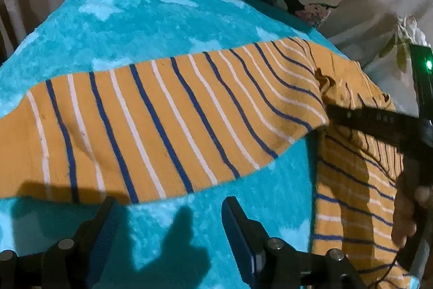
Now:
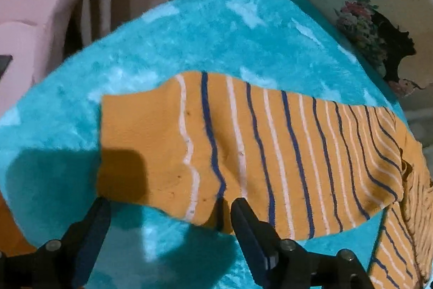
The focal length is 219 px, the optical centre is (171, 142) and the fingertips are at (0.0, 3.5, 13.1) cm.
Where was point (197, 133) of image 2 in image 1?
[52, 130]
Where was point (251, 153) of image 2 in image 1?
[95, 130]
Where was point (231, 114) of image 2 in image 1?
[73, 104]
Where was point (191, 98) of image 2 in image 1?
[42, 104]
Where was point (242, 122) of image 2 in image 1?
[85, 107]
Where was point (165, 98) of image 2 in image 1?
[22, 112]
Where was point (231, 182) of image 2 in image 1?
[84, 160]
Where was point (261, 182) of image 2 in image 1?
[107, 150]
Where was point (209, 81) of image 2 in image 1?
[53, 85]
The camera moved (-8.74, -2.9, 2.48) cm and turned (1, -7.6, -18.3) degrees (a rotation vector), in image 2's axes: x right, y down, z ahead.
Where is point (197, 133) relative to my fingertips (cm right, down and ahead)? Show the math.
Same point in image 1: (52, 130)
Lens distortion: too large to triangulate
Depth by eye ≈ 14.5 cm
Right of the camera = (x - centre x) × depth / focal length = (197 - 171) × 14.5 / 219 = 1.7 cm
Down from the camera = (y - centre y) × depth / focal length = (133 - 142) × 14.5 / 219 = -0.6 cm
Offset = (right, down, depth) - fingertips = (1.7, -0.6, 14.5) - (0.0, 3.5, 13.1) = (1.7, -4.1, 1.4) cm
Between the fingers? no
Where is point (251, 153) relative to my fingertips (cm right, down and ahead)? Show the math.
Same point in image 1: (95, 130)
Lens distortion: small
Without the rotation = (95, 130) rotated by (-1, 7.6, 18.3) degrees = (133, 116)
Disparity in x = 133 - 251 = -118 px
Pixels from centre = 133 - 171 = -38 px
Depth = (focal length × move right - pixels from centre × move ahead) / disparity = (219 × (-8.74) - (-38) × 2.48) / (-118) = (-1914.06 - (-94.24)) / (-118) = -1819.82 / (-118) = 15.4 cm
Right of the camera ≈ 5.9 cm
Down from the camera ≈ 0.8 cm
Offset = (right, down, depth) - fingertips = (5.9, 0.8, 15.4) - (0.0, 3.5, 13.1) = (5.9, -2.7, 2.3) cm
Between the fingers? no
